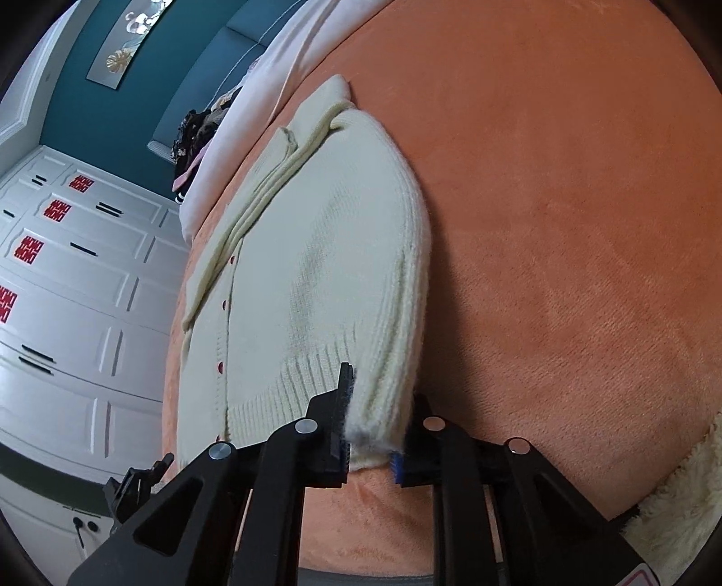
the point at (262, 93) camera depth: 70.8 centimetres.
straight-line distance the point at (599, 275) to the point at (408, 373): 7.9 centimetres.
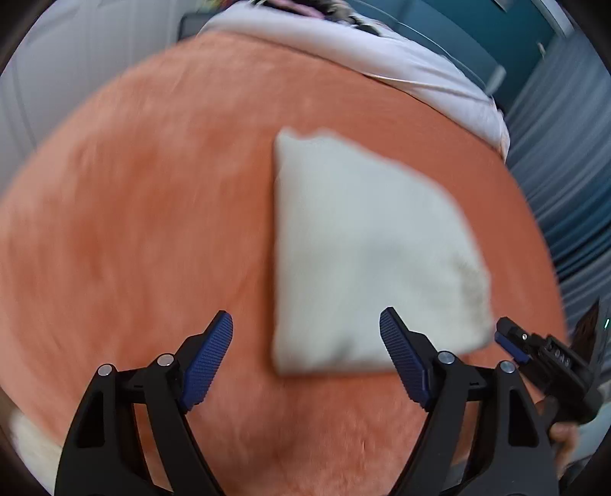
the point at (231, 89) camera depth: 34.0 centimetres.
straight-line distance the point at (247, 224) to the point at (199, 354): 16.4 centimetres.
